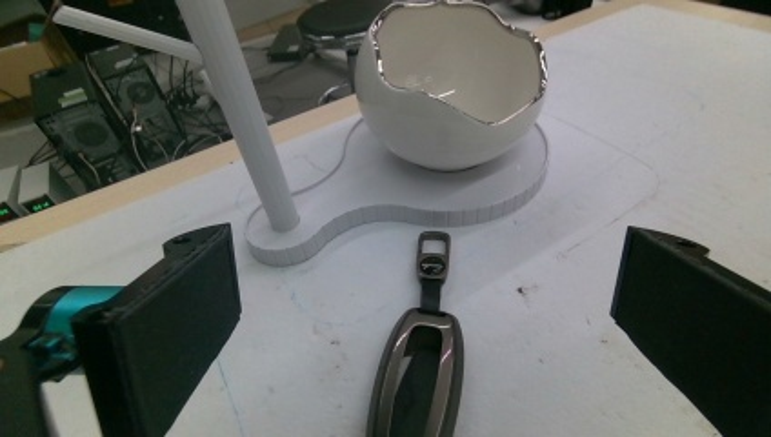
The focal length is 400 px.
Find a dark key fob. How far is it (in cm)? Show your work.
Pixel: (419, 365)
Edge pixels: (391, 331), (462, 343)
Span in pixels = sqrt((462 - 391)^2 + (343 - 331)^2) = 72 px
Physical span: about 3.7 cm
Depth = focal length * physical span / span in pixels = 400 * 3.7 / 72 = 20.6 cm
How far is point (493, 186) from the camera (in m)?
0.29
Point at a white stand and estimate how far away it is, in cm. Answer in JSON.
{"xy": [400, 193], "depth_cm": 28.6}
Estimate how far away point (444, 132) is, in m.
0.24
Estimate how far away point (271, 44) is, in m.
2.23
